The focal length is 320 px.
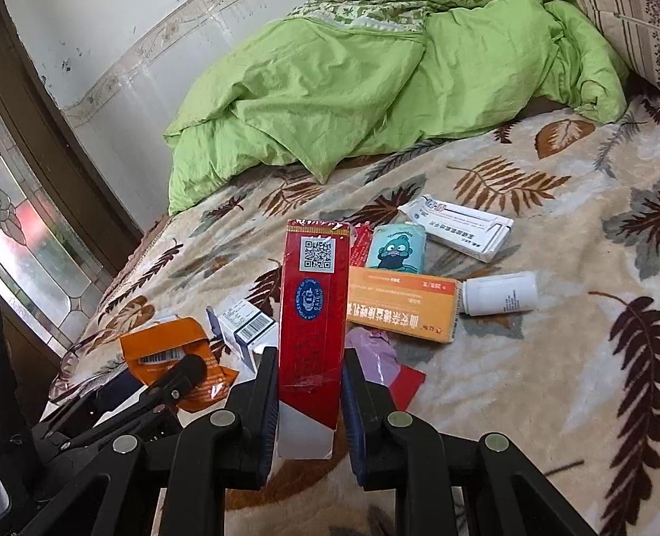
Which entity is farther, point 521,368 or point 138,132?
point 138,132

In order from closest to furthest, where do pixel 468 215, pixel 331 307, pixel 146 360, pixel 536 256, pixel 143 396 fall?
1. pixel 331 307
2. pixel 143 396
3. pixel 146 360
4. pixel 536 256
5. pixel 468 215

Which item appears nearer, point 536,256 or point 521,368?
point 521,368

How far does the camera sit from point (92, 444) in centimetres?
10.2

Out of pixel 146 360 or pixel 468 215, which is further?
pixel 468 215

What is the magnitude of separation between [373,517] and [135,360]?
0.568 feet

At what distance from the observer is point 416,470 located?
57 mm

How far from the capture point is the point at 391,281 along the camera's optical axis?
0.25m

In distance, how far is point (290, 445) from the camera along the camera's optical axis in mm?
104

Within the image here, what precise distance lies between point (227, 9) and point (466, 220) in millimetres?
890

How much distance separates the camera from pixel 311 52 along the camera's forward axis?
51.4 centimetres

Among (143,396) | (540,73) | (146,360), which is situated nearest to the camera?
(143,396)

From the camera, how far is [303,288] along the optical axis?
0.10m

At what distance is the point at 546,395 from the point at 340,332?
0.17 metres

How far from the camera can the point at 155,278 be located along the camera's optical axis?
548mm

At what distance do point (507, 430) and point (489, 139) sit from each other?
1.512ft

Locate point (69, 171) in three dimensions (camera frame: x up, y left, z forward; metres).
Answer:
(0.347, 0.904, 0.823)

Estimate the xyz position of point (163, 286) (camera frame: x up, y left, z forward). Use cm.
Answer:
(-3.1, 28.5, 50.3)

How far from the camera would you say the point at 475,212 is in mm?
309

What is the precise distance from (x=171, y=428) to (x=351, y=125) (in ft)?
1.72

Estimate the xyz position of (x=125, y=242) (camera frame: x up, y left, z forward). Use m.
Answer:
(0.098, 0.759, 1.032)

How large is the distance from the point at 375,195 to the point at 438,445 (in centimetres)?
41.5

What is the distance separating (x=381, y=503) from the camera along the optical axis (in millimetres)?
155
